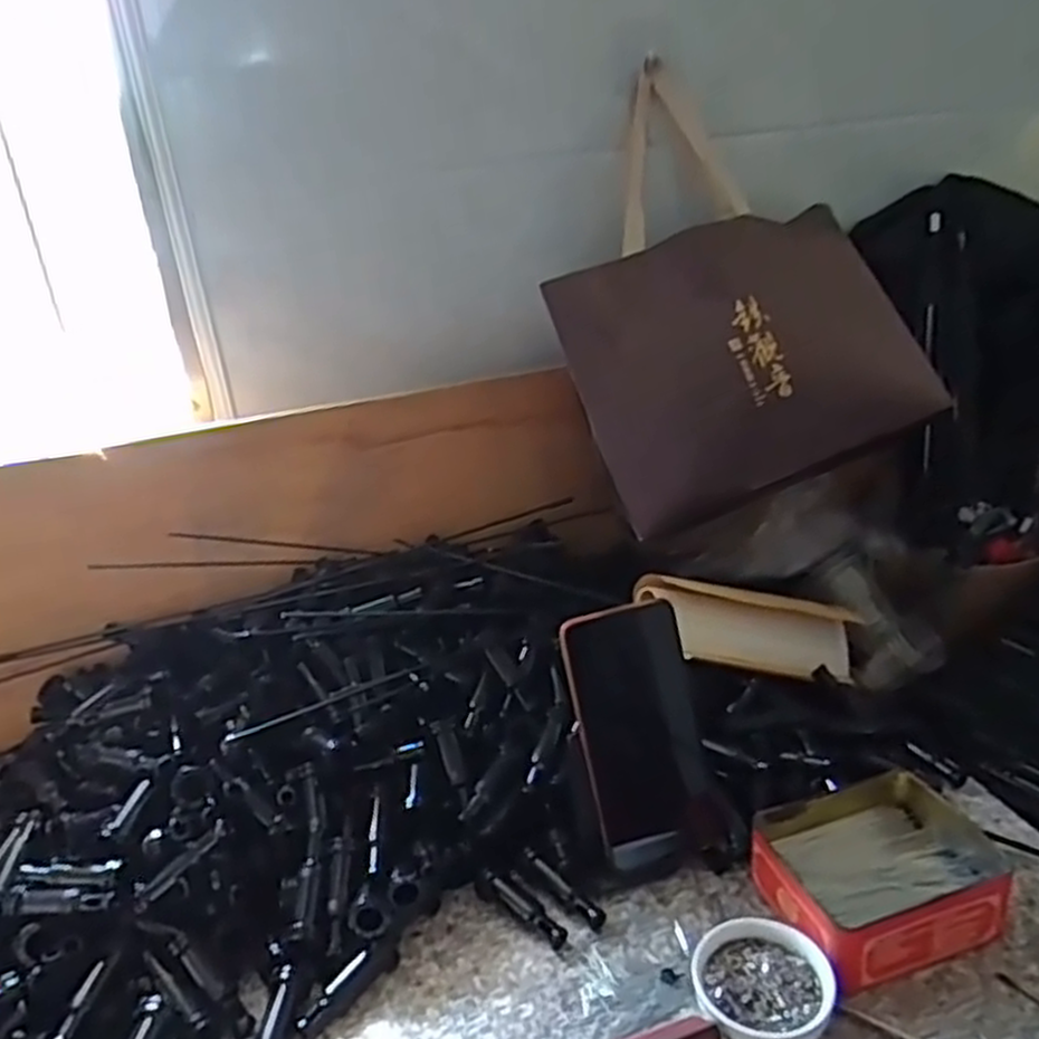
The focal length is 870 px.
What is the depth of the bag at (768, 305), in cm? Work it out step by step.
Edges: (645, 59), (837, 463)
True span ≈ 36.1 cm
Span in the image = √((837 − 645)² + (463 − 59)²) = 447 px
Depth = focal length × true span / span in the image = 870 × 36.1 / 447 = 70.3 cm
